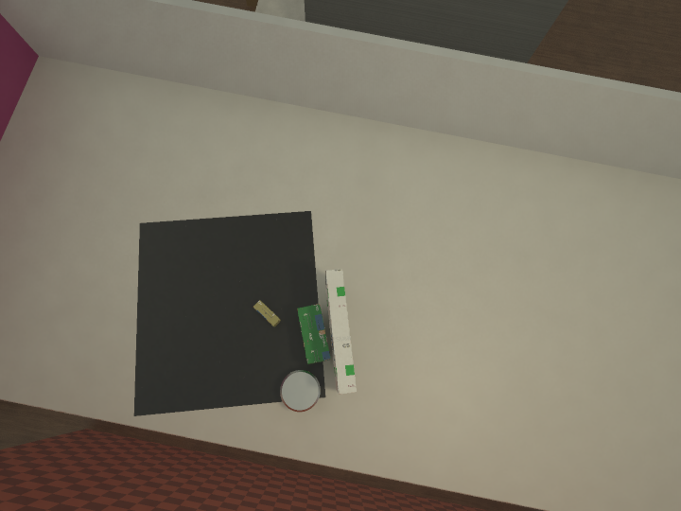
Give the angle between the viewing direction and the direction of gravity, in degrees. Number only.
15
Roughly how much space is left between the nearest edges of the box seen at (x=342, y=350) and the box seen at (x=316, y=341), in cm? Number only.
0.6
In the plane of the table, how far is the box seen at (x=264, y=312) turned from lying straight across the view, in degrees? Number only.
42
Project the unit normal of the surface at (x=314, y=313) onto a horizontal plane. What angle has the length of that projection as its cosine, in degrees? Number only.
90
